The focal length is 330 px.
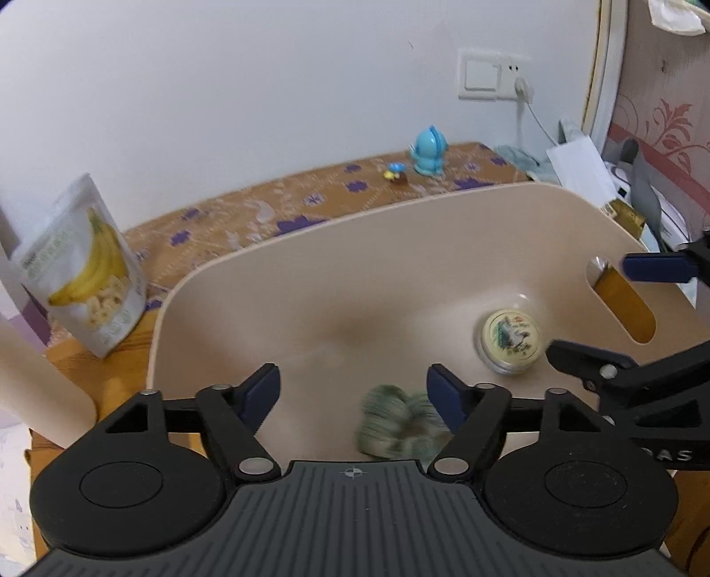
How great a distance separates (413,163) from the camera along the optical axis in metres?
0.481

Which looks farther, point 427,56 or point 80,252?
point 427,56

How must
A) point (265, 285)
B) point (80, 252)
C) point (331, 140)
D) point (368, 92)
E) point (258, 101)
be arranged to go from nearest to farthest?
1. point (265, 285)
2. point (80, 252)
3. point (258, 101)
4. point (368, 92)
5. point (331, 140)

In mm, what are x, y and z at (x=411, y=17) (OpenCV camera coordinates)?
(83, -397, 351)

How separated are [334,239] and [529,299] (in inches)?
7.76

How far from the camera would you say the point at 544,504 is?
0.143 feet

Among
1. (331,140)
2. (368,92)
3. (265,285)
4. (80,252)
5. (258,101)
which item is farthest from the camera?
(331,140)

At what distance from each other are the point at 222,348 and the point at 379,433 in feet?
0.380

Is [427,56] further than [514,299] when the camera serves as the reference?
Yes

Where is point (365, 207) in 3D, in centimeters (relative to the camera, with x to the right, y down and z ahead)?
(1.6, -10.6, 40.8)

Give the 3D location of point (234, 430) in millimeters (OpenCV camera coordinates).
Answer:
(-30, 35, 74)

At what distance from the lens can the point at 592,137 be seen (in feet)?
1.915

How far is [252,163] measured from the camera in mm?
447

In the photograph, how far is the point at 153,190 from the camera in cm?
41.3

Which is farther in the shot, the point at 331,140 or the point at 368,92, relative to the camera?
the point at 331,140

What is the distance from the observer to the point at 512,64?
43.8 centimetres

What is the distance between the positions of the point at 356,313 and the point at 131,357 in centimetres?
23.5

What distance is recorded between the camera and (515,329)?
9.53 inches

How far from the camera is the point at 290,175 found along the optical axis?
47.9cm

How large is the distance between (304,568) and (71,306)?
0.330 m

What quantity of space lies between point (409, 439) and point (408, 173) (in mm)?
381

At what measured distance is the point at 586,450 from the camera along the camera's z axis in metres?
0.055

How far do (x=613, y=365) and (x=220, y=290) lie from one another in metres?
0.205
